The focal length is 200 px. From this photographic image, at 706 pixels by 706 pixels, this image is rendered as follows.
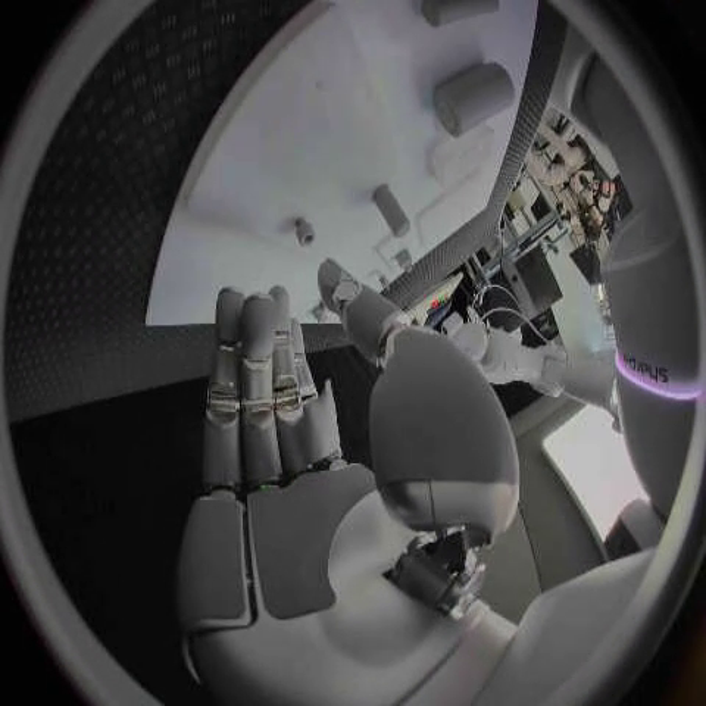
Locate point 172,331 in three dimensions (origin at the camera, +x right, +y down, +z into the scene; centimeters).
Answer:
(-18.3, -1.7, 15.8)

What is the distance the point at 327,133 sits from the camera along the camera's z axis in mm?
86

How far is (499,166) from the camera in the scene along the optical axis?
0.639ft

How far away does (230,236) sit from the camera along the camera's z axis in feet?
0.387

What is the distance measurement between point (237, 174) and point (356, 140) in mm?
74

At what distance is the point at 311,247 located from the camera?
175 mm

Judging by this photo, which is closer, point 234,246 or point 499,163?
point 234,246

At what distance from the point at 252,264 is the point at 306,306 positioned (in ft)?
0.428

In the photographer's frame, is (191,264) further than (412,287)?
No

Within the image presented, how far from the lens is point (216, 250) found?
12.1 cm

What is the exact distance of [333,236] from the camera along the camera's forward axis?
0.580 feet

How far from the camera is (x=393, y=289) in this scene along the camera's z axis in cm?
46.2

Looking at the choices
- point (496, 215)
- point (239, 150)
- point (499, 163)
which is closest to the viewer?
point (239, 150)

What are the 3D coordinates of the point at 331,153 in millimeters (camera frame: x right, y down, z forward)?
(-10, -99, 99)

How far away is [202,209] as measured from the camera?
0.083 meters

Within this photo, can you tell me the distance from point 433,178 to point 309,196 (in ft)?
0.486

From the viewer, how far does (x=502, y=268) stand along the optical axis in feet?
3.151

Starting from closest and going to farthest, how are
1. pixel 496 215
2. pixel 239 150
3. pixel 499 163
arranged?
pixel 239 150 → pixel 499 163 → pixel 496 215

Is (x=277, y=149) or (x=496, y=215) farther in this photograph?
(x=496, y=215)

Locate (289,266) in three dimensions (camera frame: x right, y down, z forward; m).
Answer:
(-0.059, -0.068, 0.186)

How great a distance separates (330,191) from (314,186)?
0.052ft

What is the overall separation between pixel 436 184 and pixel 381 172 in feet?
0.332

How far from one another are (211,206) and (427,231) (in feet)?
0.962
